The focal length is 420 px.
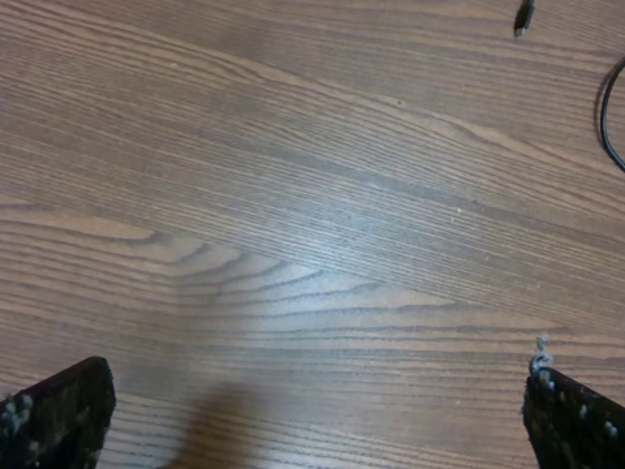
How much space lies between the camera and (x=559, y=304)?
37.0 centimetres

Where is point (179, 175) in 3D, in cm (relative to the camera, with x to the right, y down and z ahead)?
(-10.6, -4.7, 34.1)

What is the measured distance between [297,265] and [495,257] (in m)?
0.17

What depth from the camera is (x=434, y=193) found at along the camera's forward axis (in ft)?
1.21

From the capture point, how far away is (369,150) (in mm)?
366

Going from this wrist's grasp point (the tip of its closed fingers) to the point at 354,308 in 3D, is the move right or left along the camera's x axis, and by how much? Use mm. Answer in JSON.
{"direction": "right", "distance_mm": 33}

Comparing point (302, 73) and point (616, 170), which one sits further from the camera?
point (616, 170)

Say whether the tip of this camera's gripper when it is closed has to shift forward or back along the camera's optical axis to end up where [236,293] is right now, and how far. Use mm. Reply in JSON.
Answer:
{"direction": "forward", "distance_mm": 238}

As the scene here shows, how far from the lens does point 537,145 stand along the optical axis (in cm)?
39.0

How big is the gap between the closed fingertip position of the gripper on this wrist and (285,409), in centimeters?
25.3

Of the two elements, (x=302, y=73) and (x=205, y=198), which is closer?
(x=205, y=198)

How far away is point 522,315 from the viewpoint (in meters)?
0.36

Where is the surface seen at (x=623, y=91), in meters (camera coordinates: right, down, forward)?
(0.313, -0.144, 0.413)

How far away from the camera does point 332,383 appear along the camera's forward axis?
33.3 centimetres

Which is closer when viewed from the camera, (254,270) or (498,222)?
(254,270)

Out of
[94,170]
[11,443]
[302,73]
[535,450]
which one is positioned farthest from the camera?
[302,73]

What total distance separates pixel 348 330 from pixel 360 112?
187 mm

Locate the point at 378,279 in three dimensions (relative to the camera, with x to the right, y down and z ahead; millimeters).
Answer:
(55, 37, 350)

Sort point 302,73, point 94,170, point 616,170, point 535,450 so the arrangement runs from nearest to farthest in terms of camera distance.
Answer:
point 535,450, point 94,170, point 302,73, point 616,170

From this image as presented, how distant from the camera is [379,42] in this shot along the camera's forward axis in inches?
15.07

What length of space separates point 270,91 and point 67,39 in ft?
0.55

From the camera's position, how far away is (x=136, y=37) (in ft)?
1.16

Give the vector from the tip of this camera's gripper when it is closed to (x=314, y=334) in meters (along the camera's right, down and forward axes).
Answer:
(0.000, 0.045, 0.242)

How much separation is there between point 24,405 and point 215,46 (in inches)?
13.71

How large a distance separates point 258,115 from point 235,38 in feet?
0.24

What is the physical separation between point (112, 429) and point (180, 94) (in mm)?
262

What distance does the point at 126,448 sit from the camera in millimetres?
307
